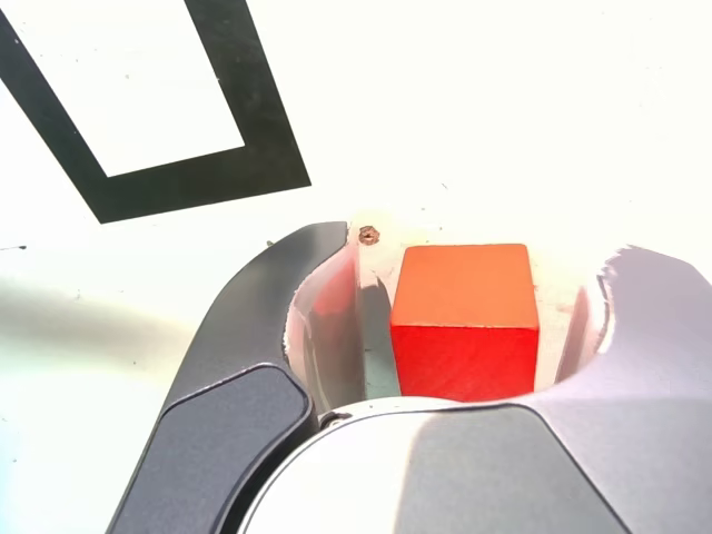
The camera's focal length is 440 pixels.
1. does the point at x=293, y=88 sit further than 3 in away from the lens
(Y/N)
Y
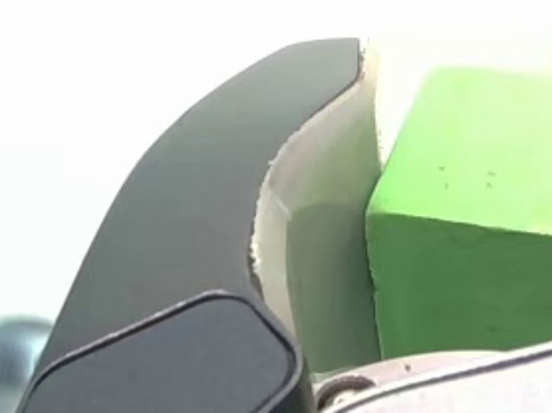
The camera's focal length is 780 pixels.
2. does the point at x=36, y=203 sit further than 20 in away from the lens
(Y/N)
N
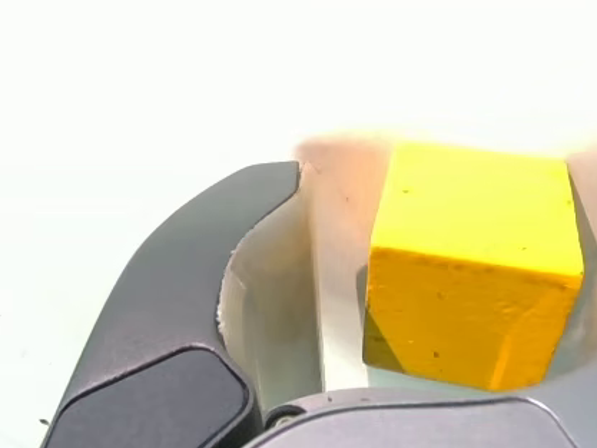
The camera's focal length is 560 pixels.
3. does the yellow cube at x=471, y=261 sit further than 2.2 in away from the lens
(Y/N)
Y
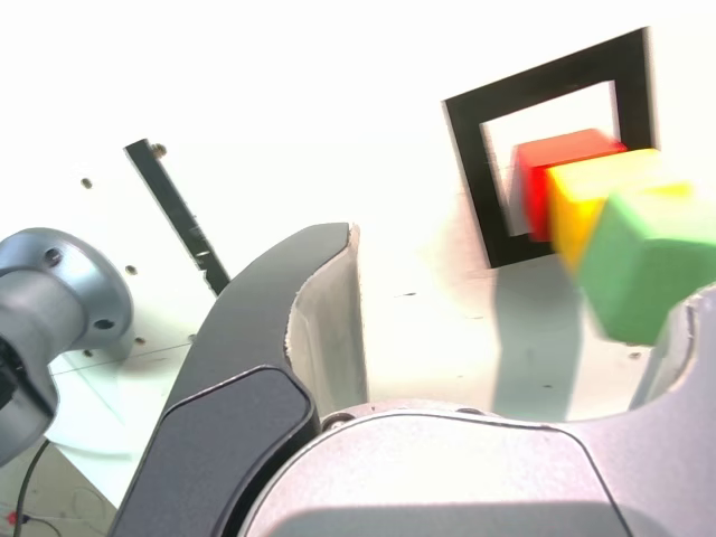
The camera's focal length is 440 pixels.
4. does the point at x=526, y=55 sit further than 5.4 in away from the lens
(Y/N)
Y
